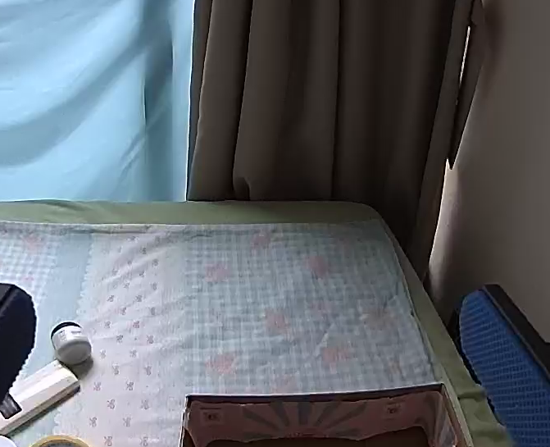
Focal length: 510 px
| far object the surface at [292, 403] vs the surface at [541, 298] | The surface at [541, 298]. |
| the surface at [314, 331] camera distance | 30 inches. |
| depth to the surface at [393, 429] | 24 inches. |
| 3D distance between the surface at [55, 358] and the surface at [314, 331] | 16 inches. |
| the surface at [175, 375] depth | 27 inches. |
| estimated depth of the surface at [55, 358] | 27 inches. |
